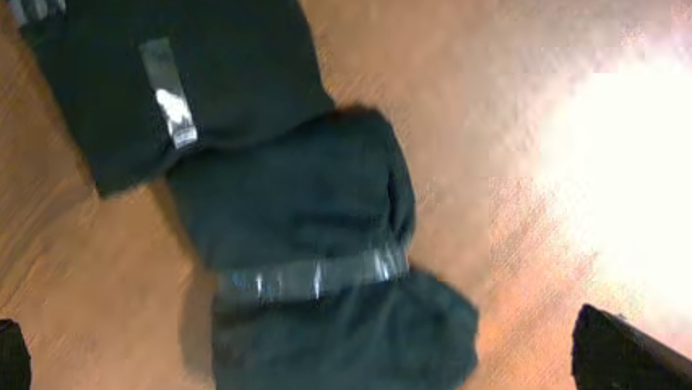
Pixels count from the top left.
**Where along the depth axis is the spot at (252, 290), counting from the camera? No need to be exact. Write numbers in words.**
Two hundred seventy-nine millimetres.

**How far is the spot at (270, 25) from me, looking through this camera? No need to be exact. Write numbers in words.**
Two hundred thirty-five millimetres.

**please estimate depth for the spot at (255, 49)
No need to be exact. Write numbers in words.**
Two hundred thirty-six millimetres.

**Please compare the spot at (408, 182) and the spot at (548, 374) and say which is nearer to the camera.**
The spot at (408, 182).

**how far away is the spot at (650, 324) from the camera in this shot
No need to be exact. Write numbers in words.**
Three hundred fifteen millimetres.

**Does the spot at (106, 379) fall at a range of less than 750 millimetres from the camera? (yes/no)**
Yes.

